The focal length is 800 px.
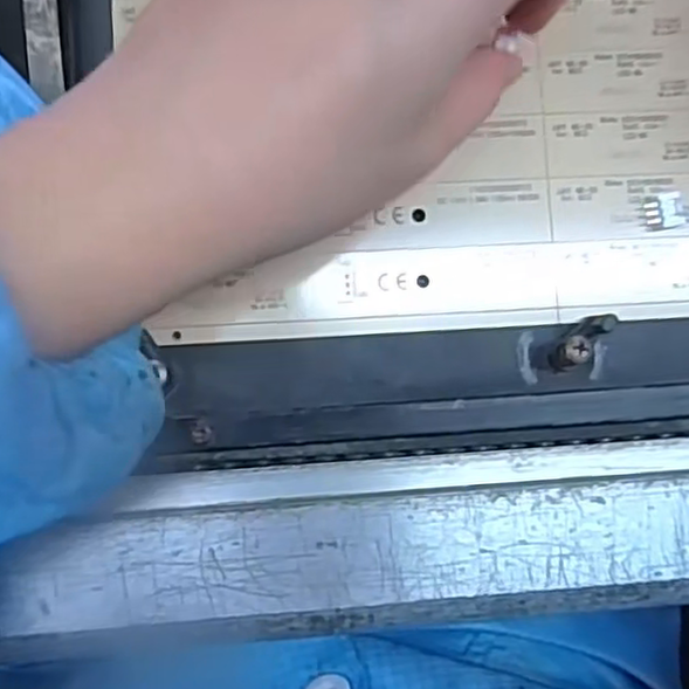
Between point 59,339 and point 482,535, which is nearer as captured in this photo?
point 59,339

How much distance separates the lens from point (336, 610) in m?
0.225

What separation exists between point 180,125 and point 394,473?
0.121 metres

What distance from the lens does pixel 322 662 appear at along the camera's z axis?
1.140 ft

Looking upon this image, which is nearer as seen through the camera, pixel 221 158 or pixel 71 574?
pixel 221 158

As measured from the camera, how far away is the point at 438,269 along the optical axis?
24.4cm

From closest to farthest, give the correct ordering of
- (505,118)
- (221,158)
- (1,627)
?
(221,158) → (1,627) → (505,118)

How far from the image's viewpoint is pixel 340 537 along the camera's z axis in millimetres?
226

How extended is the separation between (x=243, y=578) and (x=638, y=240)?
0.156 meters

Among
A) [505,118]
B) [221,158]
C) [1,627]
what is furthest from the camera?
[505,118]

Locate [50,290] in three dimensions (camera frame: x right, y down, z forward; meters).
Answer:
(-0.057, -0.011, 0.153)

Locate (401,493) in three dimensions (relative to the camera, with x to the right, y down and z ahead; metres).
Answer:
(0.016, 0.042, 0.229)

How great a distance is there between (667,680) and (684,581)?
1.034 feet

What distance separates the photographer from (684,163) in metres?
0.252

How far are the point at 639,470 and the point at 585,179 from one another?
90 millimetres

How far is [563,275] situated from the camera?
24.8 centimetres

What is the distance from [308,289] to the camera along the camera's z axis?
9.38 inches

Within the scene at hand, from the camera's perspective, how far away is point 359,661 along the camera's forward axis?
1.132ft

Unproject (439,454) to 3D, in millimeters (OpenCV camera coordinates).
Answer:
(28, 33, 241)

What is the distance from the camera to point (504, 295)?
24.6 centimetres

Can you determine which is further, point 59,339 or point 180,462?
point 180,462

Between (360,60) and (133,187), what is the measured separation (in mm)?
53

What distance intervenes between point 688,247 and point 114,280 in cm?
18.1
